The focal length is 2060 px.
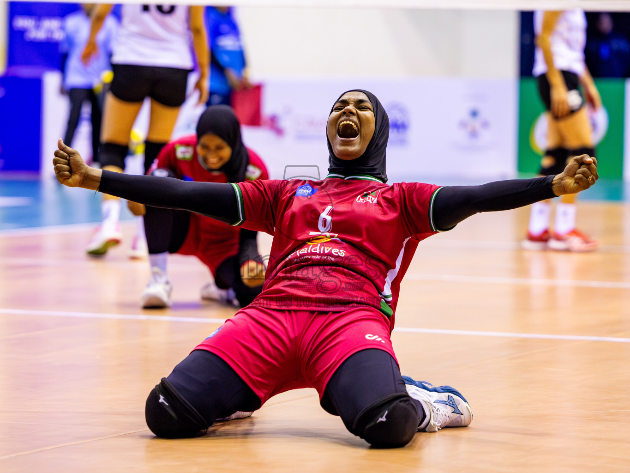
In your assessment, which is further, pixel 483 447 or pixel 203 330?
pixel 203 330

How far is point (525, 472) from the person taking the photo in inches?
188

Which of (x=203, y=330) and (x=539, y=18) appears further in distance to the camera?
(x=539, y=18)

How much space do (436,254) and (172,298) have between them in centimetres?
419

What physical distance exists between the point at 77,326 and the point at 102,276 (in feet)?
10.2

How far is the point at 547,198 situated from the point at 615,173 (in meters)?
24.3

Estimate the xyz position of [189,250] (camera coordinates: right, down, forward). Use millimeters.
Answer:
(-632, 68, 10327)

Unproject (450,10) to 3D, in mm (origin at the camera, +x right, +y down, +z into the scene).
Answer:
(2448, -4075, 37162)

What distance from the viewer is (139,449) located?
5.16 meters

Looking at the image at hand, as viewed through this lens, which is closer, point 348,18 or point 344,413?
point 344,413

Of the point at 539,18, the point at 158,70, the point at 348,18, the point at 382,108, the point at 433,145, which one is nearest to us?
the point at 382,108

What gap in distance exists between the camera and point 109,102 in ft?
42.9

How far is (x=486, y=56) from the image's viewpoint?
37.1m

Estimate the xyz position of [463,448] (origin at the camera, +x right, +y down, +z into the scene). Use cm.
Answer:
(38, 54, 524)

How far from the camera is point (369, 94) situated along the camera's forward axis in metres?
6.29

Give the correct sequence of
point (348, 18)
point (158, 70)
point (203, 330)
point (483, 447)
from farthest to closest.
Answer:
point (348, 18), point (158, 70), point (203, 330), point (483, 447)

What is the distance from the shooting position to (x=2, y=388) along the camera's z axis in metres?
6.51

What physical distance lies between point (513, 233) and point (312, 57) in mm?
19127

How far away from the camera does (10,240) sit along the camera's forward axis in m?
15.3

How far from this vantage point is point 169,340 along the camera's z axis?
824 cm

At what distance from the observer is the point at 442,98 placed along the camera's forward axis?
29.8 metres

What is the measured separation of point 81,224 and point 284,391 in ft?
40.2

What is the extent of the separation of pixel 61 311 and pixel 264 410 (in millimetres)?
3598
